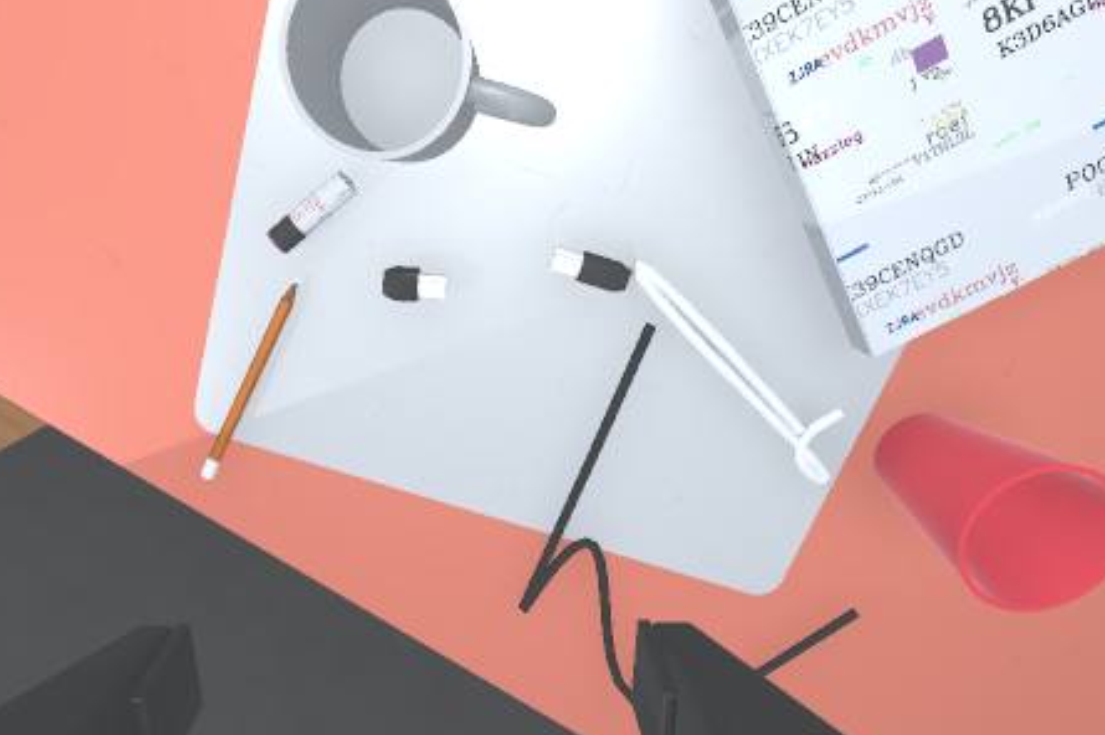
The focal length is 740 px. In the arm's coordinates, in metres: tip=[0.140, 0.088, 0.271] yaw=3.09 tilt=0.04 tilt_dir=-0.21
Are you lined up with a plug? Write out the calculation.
Plug: pixel (413, 284)
Going straight down, the gripper lands at: (481, 314)
Offset right in the image ≈ -0.035 m
Offset up in the image ≈ 0.019 m
Image right, in the arm's axes = (cos(yaw), sin(yaw)) = (cos(3.09), sin(3.09)) = (-0.999, 0.052)
Image up, in the arm's axes = (-sin(yaw), cos(yaw)) = (-0.052, -0.999)
Move = offset right × image right + offset up × image up = -0.035 × (-0.999, 0.052) + 0.019 × (-0.052, -0.999) = (0.034, -0.021) m
Target = tip + move = (0.140, 0.088) + (0.034, -0.021) = (0.174, 0.067) m
Length of the move = √(0.034² + (-0.021)²) = 0.040 m
Lined up (within 0.02 m)? 0.040 ≥ 0.02, so no
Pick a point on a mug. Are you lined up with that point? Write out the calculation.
Mug: pixel (388, 63)
Going straight down, the gripper lands at: (481, 314)
Offset right in the image ≈ -0.044 m
Offset up in the image ≈ 0.124 m
Image right, in the arm's axes = (cos(yaw), sin(yaw)) = (cos(3.09), sin(3.09)) = (-0.999, 0.052)
Image up, in the arm's axes = (-sin(yaw), cos(yaw)) = (-0.052, -0.999)
Move = offset right × image right + offset up × image up = -0.044 × (-0.999, 0.052) + 0.124 × (-0.052, -0.999) = (0.038, -0.126) m
Target = tip + move = (0.140, 0.088) + (0.038, -0.126) = (0.178, -0.038) m
Length of the move = √(0.038² + (-0.126)²) = 0.132 m
Lined up (within 0.02 m)? 0.132 ≥ 0.02, so no
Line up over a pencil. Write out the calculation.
Pencil: pixel (249, 381)
Going straight down, the gripper lands at: (481, 314)
Offset right in the image ≈ -0.130 m
Offset up in the image ≈ -0.036 m
Image right, in the arm's axes = (cos(yaw), sin(yaw)) = (cos(3.09), sin(3.09)) = (-0.999, 0.052)
Image up, in the arm's axes = (-sin(yaw), cos(yaw)) = (-0.052, -0.999)
Move = offset right × image right + offset up × image up = -0.130 × (-0.999, 0.052) + (-0.036) × (-0.052, -0.999) = (0.132, 0.029) m
Target = tip + move = (0.140, 0.088) + (0.132, 0.029) = (0.272, 0.117) m
Length of the move = √(0.132² + 0.029²) = 0.135 m
Already lined up (within 0.02 m)? 0.135 ≥ 0.02, so no
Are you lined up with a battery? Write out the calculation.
Battery: pixel (311, 212)
Going straight down, the gripper lands at: (481, 314)
Offset right in the image ≈ -0.086 m
Offset up in the image ≈ 0.055 m
Image right, in the arm's axes = (cos(yaw), sin(yaw)) = (cos(3.09), sin(3.09)) = (-0.999, 0.052)
Image up, in the arm's axes = (-sin(yaw), cos(yaw)) = (-0.052, -0.999)
Move = offset right × image right + offset up × image up = -0.086 × (-0.999, 0.052) + 0.055 × (-0.052, -0.999) = (0.083, -0.059) m
Target = tip + move = (0.140, 0.088) + (0.083, -0.059) = (0.223, 0.029) m
Length of the move = √(0.083² + (-0.059)²) = 0.102 m
Lined up (within 0.02 m)? 0.102 ≥ 0.02, so no
